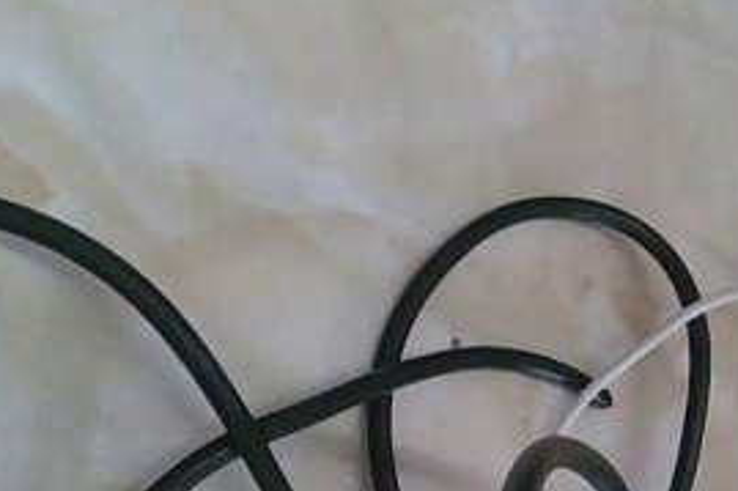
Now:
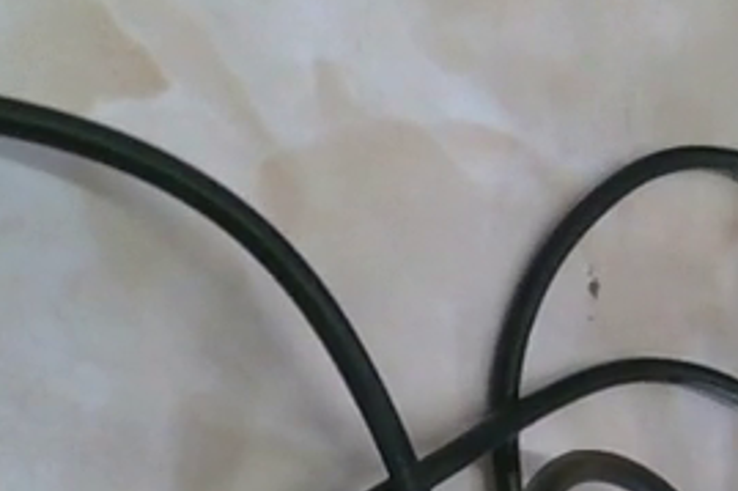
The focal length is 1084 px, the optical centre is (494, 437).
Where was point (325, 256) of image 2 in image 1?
[202, 332]
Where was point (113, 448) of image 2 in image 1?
out of view
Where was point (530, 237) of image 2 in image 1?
[393, 303]
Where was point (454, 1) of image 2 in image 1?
[312, 104]
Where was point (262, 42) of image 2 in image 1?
[137, 152]
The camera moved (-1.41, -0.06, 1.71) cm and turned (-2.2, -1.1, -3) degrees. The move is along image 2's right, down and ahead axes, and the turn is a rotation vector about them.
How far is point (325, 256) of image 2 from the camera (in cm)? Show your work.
Match in image 1: (202, 332)
Lens distortion: small
Corrected for the turn = (202, 332) rotated by (2.2, 1.1, 3) degrees = (230, 276)
Parallax in x = 230 - 325 = -95 px
Pixels from centre = 230 - 494 = -264 px
Depth = (focal length × move right - pixels from centre × move ahead) / parallax = (1084 × (-1.41) - (-264) × 1.71) / (-95) = (-1528.44 - (-451.44)) / (-95) = -1077 / (-95) = 11.3 cm
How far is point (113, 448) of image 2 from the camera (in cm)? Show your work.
Match in image 1: out of view, so can't triangulate
Depth ≈ 9.9 cm
